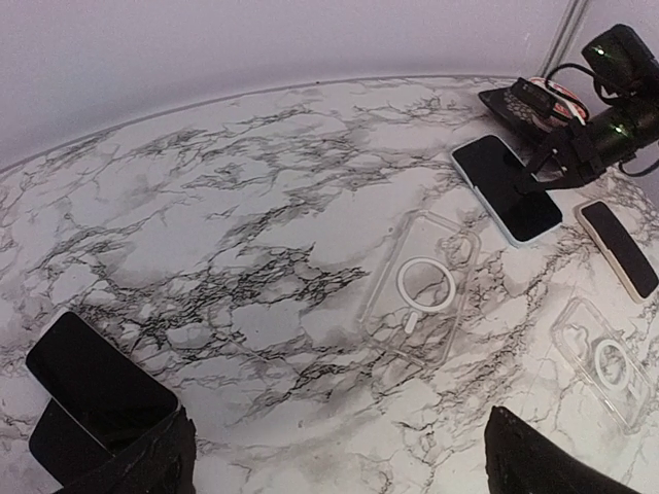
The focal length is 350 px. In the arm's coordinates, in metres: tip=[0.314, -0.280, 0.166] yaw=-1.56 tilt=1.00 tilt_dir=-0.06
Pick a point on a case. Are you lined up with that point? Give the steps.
Case: pixel (430, 237)
Spot straight below the gripper: (316, 445)
Error right in the picture ~ 0.111 m
Error up in the picture ~ 0.192 m
Picture right, in the arm's axes = (cos(yaw), sin(yaw)) = (cos(-1.56), sin(-1.56)) = (0.011, -1.000)
Picture up, in the arm's axes = (-sin(yaw), cos(yaw)) = (1.000, 0.011)
Move = error right * picture right + error up * picture up = 0.111 * (0.011, -1.000) + 0.192 * (1.000, 0.011) = (0.193, -0.109) m
Target = tip + move = (0.314, -0.280) + (0.193, -0.109) = (0.507, -0.389) m
Length of the move = sqrt(0.193**2 + (-0.109)**2) = 0.222 m
Lined up (within 0.02 m)? 0.222 >= 0.02, so no
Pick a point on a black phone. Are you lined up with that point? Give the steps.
Black phone: pixel (106, 393)
Spot straight below the gripper: (316, 445)
Error right in the picture ~ -0.167 m
Error up in the picture ~ 0.021 m
Picture right, in the arm's axes = (cos(yaw), sin(yaw)) = (cos(-1.56), sin(-1.56)) = (0.011, -1.000)
Picture up, in the arm's axes = (-sin(yaw), cos(yaw)) = (1.000, 0.011)
Move = error right * picture right + error up * picture up = -0.167 * (0.011, -1.000) + 0.021 * (1.000, 0.011) = (0.019, 0.167) m
Target = tip + move = (0.314, -0.280) + (0.019, 0.167) = (0.333, -0.113) m
Length of the move = sqrt(0.019**2 + 0.167**2) = 0.168 m
Lined up (within 0.02 m)? 0.168 >= 0.02, so no
